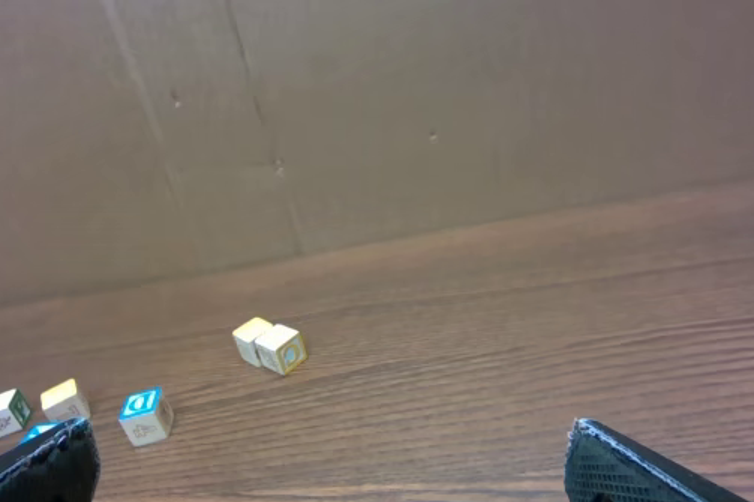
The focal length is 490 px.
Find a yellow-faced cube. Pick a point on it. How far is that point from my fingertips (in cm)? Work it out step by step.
Where the fingertips would meet: pixel (327, 446), depth ~ 9.5 cm
Yellow-faced cube: pixel (281, 346), depth ~ 41.3 cm
Ahead = object depth - fingertip depth = 41.3 - 9.5 = 31.8 cm
Right of the fingertips ~ -4.0 cm
Down from the fingertips ~ 3.2 cm
Straight-line distance = sqrt(ahead**2 + right**2 + down**2) = sqrt(31.8**2 + (-4.0)**2 + 3.2**2) = 32.2 cm
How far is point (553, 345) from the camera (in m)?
0.37
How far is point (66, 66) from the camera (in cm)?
58.9
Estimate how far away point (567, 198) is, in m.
0.57
